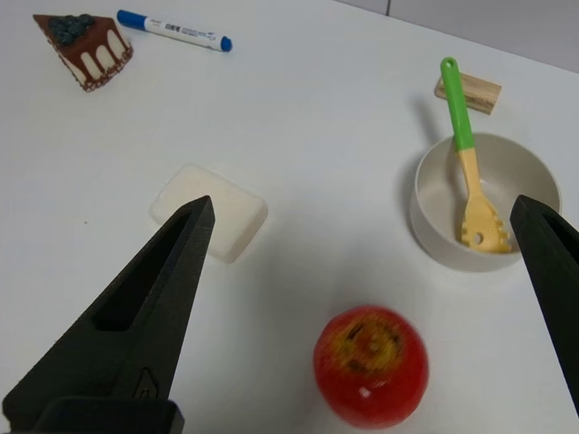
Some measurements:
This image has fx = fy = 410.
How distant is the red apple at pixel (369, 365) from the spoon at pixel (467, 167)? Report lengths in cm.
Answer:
around 19.5 cm
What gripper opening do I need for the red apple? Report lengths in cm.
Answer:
around 7.1 cm
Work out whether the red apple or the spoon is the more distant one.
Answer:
the spoon
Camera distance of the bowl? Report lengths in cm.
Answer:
around 30.5 cm
